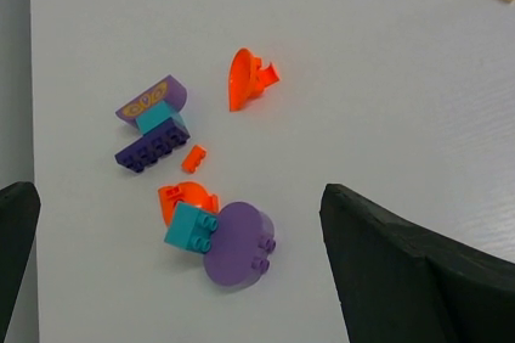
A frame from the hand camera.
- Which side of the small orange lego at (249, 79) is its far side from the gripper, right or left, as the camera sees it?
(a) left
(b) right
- b
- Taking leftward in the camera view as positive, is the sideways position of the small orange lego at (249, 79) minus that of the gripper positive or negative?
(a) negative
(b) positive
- a
